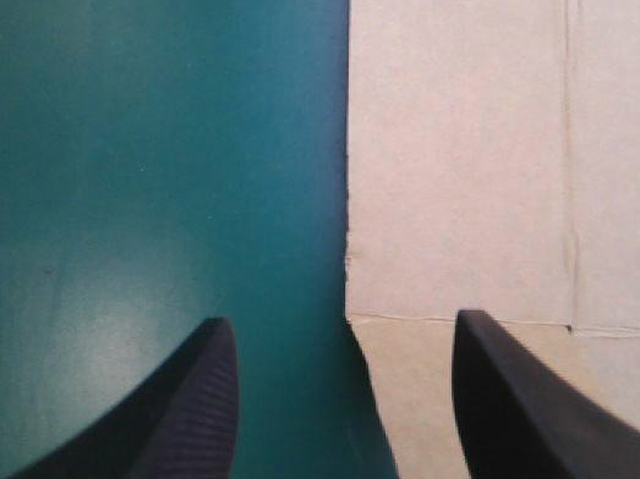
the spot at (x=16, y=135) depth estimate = 28.6 centimetres
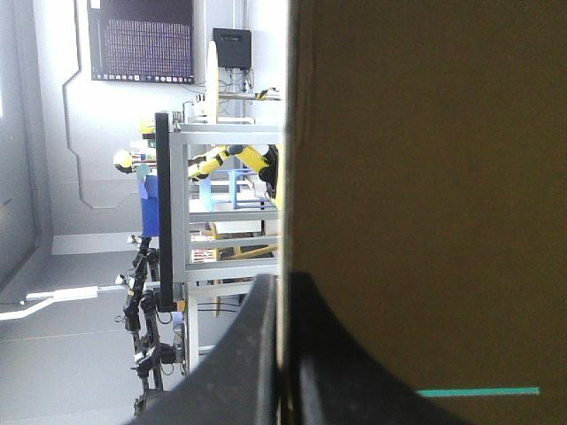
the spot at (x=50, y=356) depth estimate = 316.0 centimetres
